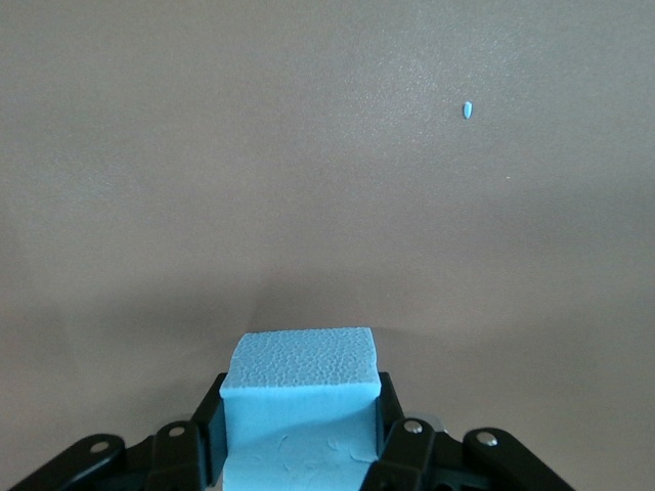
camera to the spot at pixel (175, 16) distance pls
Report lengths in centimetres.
It's about 17.0 cm away.
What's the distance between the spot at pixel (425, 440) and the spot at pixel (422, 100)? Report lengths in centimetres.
It's about 13.5 cm.
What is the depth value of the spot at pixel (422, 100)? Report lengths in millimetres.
The depth is 173 mm.
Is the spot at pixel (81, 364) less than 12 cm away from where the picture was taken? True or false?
False
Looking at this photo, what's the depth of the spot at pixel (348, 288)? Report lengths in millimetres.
The camera is 183 mm from the spot at pixel (348, 288).
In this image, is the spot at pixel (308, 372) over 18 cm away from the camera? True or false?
False
